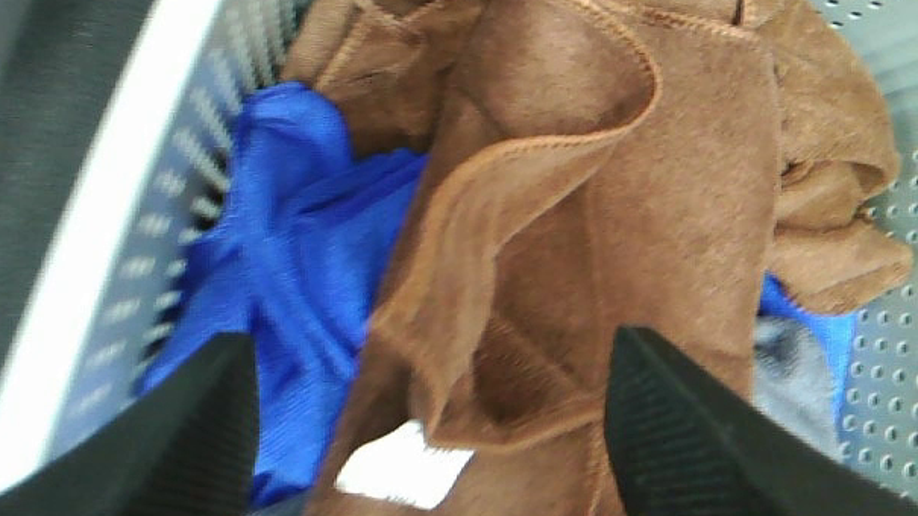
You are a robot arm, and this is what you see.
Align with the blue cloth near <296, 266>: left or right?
left
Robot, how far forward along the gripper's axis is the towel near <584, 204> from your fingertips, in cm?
13
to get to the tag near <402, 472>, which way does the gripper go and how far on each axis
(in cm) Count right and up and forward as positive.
-1, -7, 5
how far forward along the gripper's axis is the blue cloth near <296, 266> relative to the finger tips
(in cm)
10
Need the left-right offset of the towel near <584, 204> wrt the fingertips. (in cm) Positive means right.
5
